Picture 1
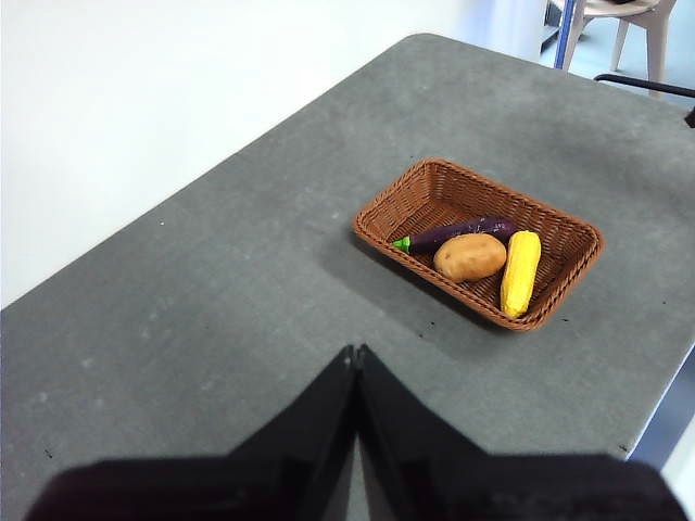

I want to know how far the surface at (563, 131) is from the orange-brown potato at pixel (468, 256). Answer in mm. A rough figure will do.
379 millimeters
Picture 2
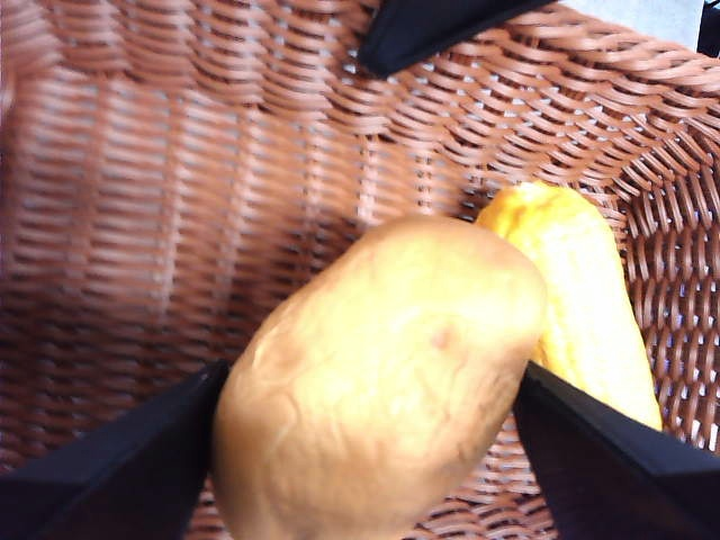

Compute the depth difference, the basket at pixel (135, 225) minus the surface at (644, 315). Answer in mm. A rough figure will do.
-48 millimeters
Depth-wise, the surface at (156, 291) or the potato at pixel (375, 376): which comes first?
The potato at pixel (375, 376)
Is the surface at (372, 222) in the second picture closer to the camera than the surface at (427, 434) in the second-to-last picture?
No
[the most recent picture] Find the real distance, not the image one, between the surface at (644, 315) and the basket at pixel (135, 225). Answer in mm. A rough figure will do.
208 millimeters
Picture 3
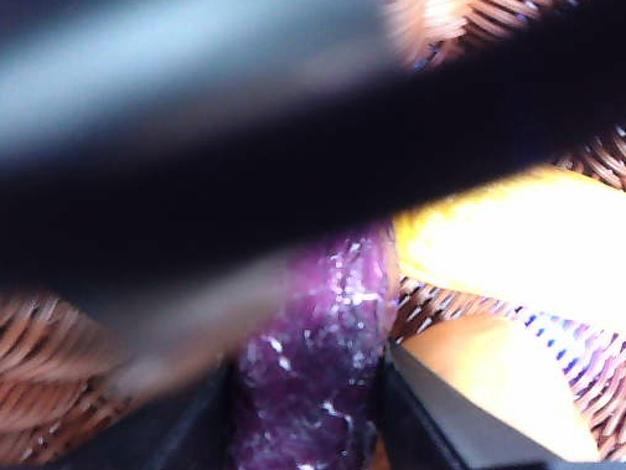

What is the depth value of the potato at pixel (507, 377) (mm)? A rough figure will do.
163 millimeters
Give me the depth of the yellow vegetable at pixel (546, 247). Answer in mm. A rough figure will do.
193 millimeters
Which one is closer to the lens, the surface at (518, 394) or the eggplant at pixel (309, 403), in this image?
The eggplant at pixel (309, 403)
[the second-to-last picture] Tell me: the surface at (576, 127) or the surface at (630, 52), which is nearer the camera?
The surface at (630, 52)
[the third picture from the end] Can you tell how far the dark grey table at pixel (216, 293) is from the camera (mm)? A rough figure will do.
725 millimeters
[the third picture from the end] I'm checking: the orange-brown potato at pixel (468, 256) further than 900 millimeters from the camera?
No
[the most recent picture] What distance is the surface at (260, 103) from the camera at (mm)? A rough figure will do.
139 millimeters
